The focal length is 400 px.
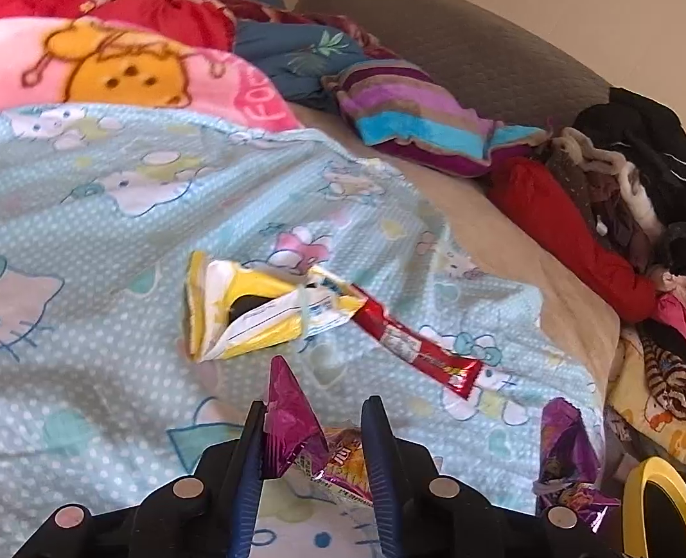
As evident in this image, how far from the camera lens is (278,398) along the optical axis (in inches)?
4.63

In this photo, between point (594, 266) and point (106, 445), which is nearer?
point (106, 445)

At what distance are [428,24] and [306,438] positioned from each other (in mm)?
1858

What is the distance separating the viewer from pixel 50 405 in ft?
0.424

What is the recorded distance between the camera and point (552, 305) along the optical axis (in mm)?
531

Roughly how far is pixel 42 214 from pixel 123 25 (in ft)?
1.047

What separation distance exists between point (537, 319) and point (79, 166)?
0.482m

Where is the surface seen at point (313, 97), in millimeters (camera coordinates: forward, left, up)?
(787, 56, 392)

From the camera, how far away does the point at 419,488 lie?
0.071 metres

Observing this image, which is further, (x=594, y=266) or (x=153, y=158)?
(x=594, y=266)

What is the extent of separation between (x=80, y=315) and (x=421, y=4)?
191.8cm

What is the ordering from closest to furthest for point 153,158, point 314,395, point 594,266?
point 314,395 < point 153,158 < point 594,266

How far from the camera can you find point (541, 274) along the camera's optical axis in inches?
24.77

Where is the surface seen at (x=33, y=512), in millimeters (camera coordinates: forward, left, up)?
(94, 115, -85)

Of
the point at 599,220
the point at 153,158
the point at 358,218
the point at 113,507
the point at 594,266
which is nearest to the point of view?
the point at 113,507

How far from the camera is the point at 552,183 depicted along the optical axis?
0.779 meters

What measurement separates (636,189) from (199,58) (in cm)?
100.2

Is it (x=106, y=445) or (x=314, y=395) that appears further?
(x=314, y=395)

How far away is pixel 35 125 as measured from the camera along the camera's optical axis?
10.56 inches

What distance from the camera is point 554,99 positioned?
125.5cm

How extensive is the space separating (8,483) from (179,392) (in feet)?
0.298

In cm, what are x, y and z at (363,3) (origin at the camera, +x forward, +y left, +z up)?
(161.5, -13.2, 137.1)

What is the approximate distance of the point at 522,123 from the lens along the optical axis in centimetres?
133.6
